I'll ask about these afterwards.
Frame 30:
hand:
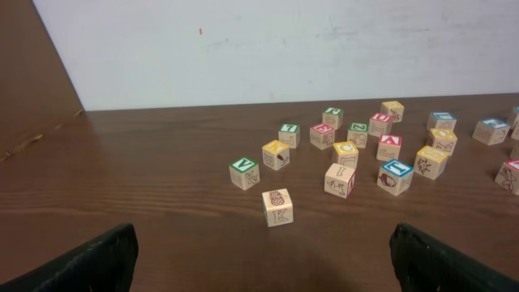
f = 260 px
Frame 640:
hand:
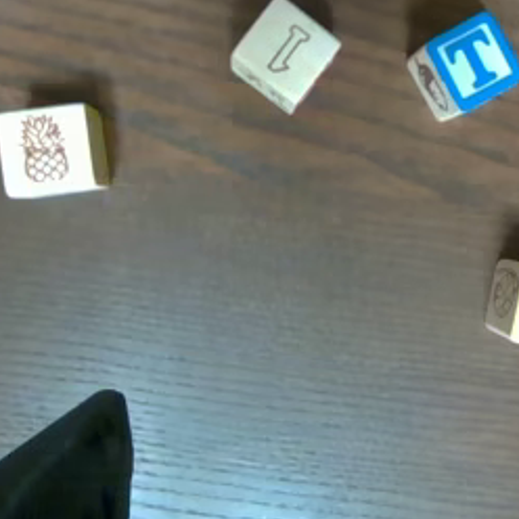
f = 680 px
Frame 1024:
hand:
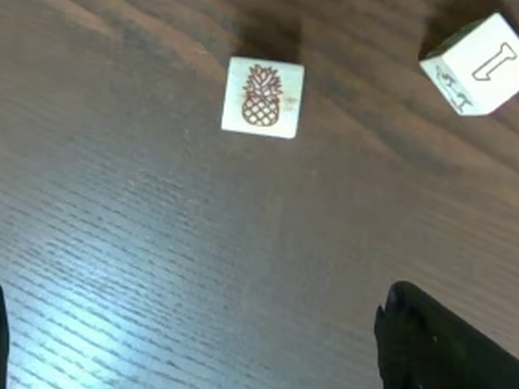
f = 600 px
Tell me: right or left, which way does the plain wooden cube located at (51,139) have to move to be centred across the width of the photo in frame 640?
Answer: right
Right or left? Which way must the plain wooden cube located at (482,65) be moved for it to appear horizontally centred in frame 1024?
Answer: left
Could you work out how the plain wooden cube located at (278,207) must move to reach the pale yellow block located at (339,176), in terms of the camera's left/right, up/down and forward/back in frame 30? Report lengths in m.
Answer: 0.077 right / 0.030 up / 0.034 forward
